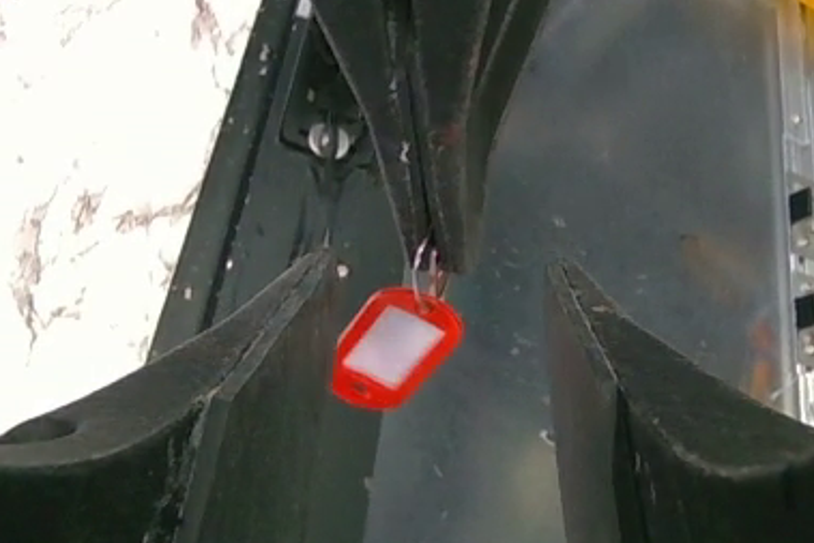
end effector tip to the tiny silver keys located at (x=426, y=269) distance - 0.032 m.
